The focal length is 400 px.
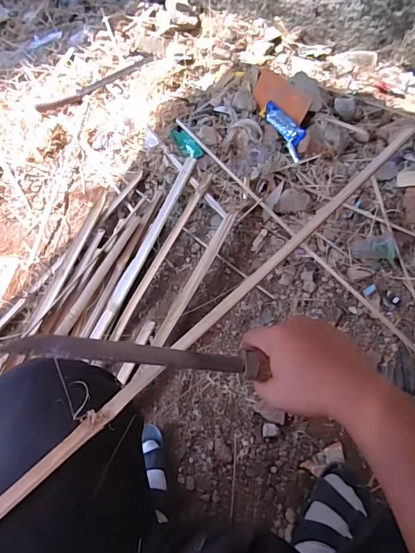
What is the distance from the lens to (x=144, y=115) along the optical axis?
3.742 feet

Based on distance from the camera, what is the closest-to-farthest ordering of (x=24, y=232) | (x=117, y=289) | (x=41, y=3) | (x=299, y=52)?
(x=117, y=289), (x=24, y=232), (x=299, y=52), (x=41, y=3)

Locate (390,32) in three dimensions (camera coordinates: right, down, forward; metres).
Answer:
(0.561, -0.748, 1.211)

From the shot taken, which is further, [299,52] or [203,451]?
[299,52]

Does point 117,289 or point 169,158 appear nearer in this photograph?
point 117,289

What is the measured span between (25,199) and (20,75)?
44.6cm

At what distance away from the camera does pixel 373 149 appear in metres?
1.080

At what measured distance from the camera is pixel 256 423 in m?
0.781

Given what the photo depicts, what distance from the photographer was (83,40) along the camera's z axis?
136.4 centimetres

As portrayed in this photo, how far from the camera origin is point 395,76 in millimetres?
1236

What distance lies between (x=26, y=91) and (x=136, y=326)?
85.3cm

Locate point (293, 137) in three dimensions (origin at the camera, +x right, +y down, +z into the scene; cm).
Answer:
(22.4, -36.2, 102.8)

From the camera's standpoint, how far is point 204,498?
72.0 cm

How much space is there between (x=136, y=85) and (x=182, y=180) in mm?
392

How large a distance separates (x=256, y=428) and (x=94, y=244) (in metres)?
0.571

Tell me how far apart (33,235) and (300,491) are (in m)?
0.867

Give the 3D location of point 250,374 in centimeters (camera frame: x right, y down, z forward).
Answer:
(4.1, 9.4, 37.9)

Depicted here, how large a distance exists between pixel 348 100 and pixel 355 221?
1.269 ft

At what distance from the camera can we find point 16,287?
3.145 ft

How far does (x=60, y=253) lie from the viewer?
1001 mm

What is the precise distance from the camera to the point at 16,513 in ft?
1.125

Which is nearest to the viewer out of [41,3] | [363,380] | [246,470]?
[363,380]
